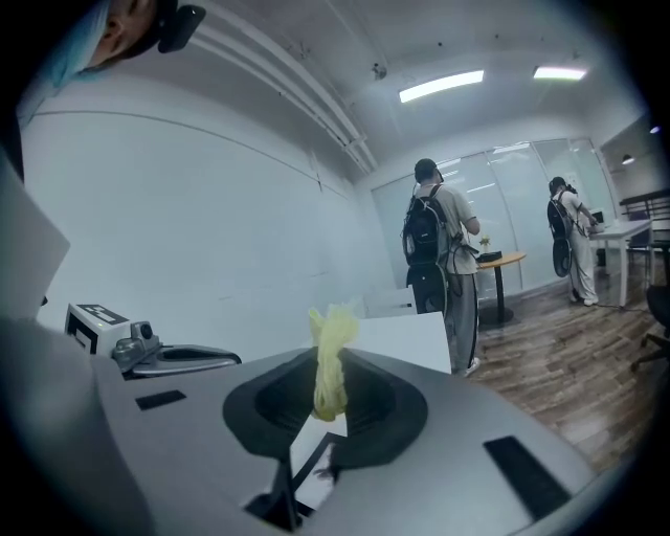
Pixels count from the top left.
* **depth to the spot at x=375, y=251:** 2.61 meters.
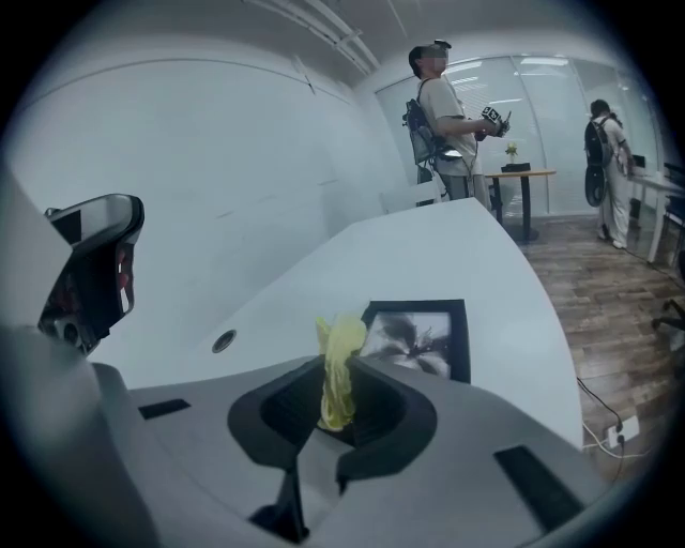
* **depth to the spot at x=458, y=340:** 0.12 meters.
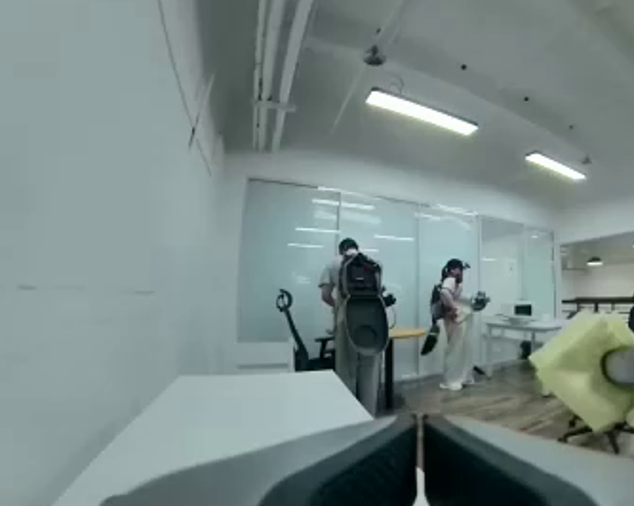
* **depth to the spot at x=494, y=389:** 2.45 meters.
